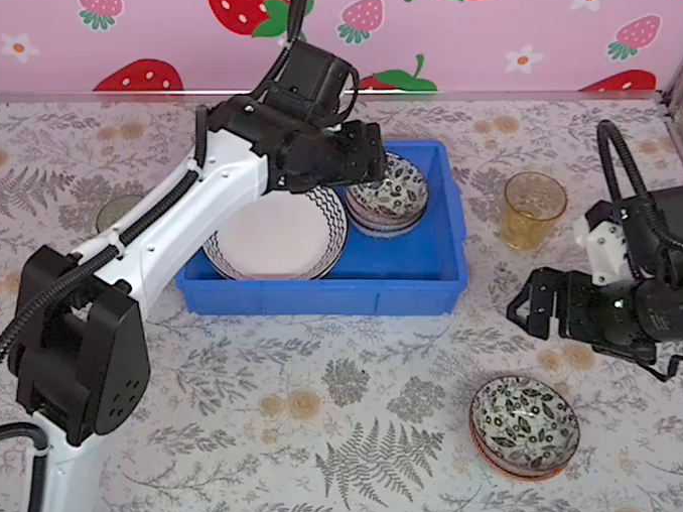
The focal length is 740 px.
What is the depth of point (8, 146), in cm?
117.7
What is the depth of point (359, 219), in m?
0.999
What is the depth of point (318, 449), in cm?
87.2
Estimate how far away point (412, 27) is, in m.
1.173
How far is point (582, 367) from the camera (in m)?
0.938
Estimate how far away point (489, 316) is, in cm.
98.4
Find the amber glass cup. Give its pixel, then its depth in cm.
(524, 215), 99.1 cm
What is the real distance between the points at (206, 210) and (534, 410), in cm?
51.6
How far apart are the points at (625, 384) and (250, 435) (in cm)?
47.4
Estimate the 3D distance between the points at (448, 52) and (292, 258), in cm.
46.0
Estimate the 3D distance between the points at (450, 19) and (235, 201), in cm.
67.9
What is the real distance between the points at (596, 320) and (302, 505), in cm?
39.2
